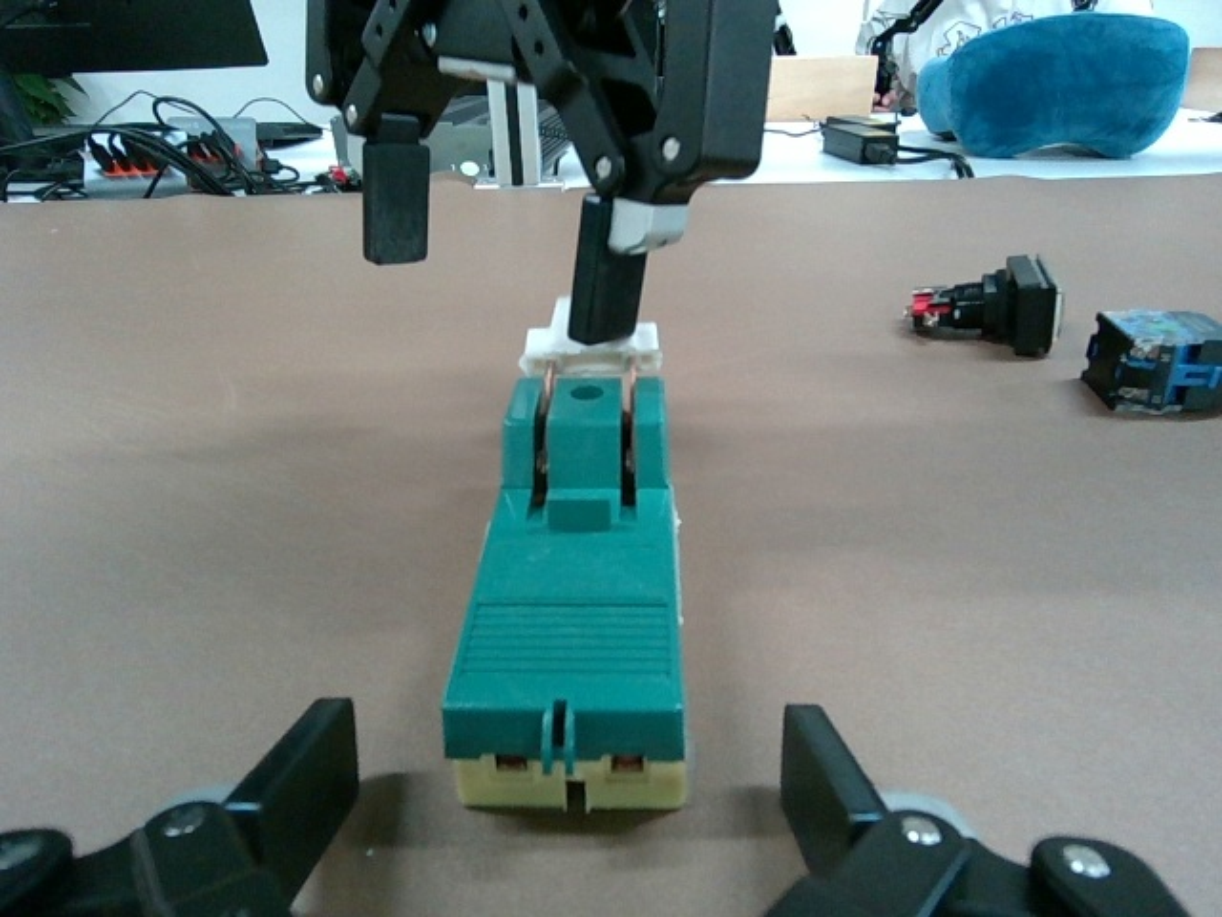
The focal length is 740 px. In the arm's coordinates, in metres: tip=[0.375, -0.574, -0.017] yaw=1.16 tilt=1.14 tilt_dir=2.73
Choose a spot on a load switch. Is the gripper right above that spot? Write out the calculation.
Load switch: at (564, 612)
Where the gripper would land: (570, 746)
Offset right in the image ≈ 0.001 m
Offset up in the image ≈ -0.001 m
Image right, in the arm's axes = (cos(yaw), sin(yaw)) = (cos(1.16), sin(1.16)) = (0.399, 0.917)
Image up, in the arm's axes = (-sin(yaw), cos(yaw)) = (-0.917, 0.399)
Move = offset right × image right + offset up × image up = 0.001 × (0.399, 0.917) + (-0.001) × (-0.917, 0.399) = (0.001, 0.001) m
New position = tip + move = (0.375, -0.574) + (0.001, 0.001) = (0.376, -0.573) m
Length of the move = √(0.001² + 0.001²) = 0.001 m
Lined up (within 0.02 m)? 0.001 < 0.02, so yes
